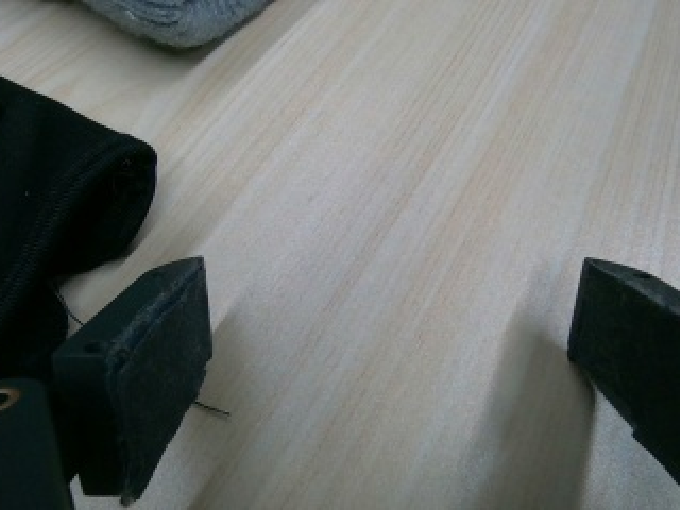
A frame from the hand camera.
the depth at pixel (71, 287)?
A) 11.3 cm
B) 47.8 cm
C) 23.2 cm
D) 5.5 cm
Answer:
A)
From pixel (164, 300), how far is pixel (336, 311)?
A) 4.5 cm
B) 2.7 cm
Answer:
A)
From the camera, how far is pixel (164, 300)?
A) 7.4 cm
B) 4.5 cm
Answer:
A)
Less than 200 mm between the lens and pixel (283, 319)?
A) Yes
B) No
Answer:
A)
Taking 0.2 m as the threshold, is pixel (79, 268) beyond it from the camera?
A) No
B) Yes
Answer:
A)
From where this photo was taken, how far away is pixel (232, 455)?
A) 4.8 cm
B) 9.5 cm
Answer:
B)
